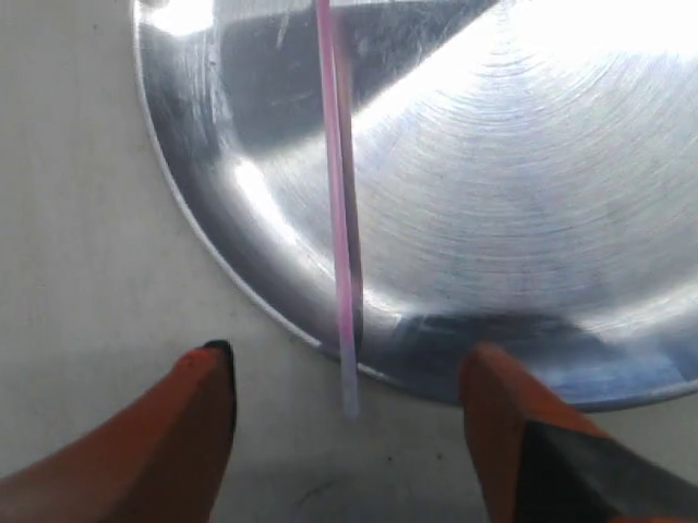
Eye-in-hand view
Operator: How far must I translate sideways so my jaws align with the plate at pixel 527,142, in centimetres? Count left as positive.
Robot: -5.7
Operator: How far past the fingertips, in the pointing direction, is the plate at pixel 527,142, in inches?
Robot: 3.0
